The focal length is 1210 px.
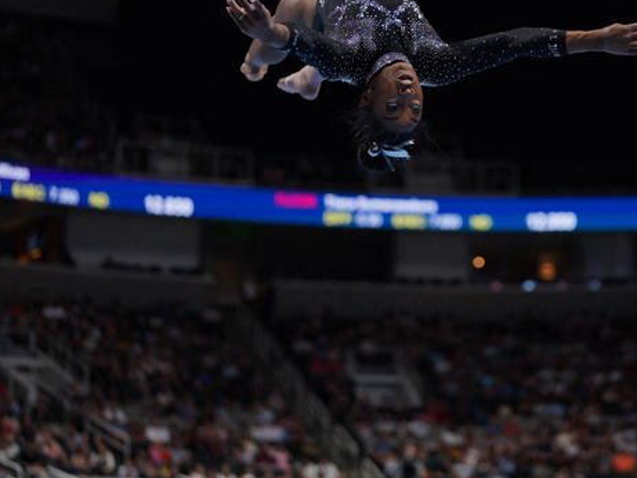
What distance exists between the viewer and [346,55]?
560cm

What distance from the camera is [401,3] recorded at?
19.5 ft

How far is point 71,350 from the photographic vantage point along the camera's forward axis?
22.5 m

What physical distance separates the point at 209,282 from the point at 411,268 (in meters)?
5.04

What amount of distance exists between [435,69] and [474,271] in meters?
24.7

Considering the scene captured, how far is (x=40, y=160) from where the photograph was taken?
78.7 feet

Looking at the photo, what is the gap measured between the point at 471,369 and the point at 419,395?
52.4 inches

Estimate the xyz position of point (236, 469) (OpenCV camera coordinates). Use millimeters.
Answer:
(-1340, 3786, 19996)

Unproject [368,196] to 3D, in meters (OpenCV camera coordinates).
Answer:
(1.09, -0.92, 26.58)

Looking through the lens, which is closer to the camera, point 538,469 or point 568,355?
point 538,469

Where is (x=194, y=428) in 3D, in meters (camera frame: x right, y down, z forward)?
(-2.15, 3.28, 21.04)

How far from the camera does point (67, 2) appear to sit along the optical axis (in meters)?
28.3

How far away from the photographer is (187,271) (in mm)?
27907

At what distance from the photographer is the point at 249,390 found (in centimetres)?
2373

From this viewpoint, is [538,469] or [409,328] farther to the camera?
[409,328]

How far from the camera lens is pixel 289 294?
2844cm

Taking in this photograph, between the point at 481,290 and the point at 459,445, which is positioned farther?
the point at 481,290

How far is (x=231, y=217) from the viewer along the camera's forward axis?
85.5 ft

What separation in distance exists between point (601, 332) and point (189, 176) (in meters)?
9.89

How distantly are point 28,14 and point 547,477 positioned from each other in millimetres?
15734

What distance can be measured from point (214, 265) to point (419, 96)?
2376 cm
